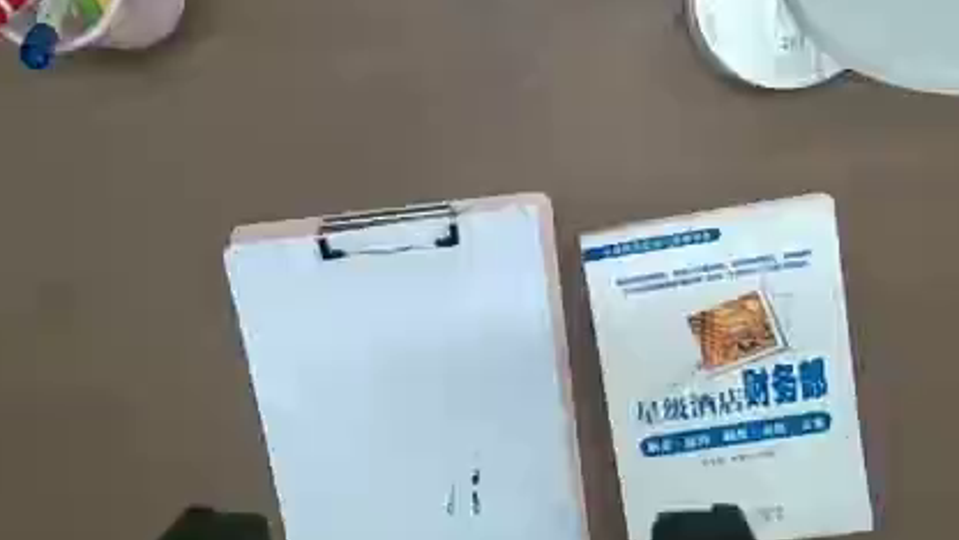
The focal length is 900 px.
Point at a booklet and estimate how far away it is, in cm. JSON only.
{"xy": [729, 372], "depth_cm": 61.1}
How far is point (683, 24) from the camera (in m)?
0.582
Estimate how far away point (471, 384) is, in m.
0.626
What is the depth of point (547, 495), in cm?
64.4
